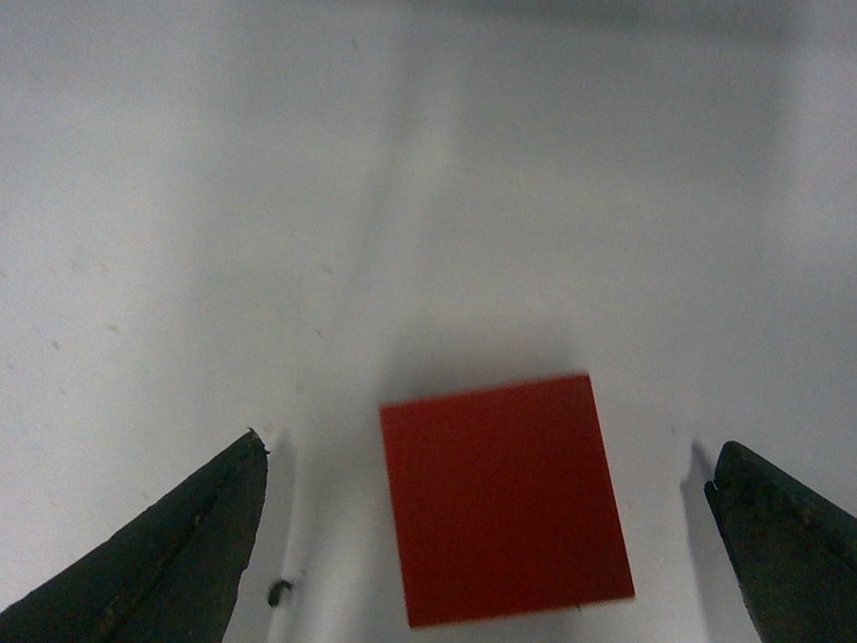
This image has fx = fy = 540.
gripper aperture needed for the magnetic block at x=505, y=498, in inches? 1.4
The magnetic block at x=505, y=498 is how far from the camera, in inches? 3.4
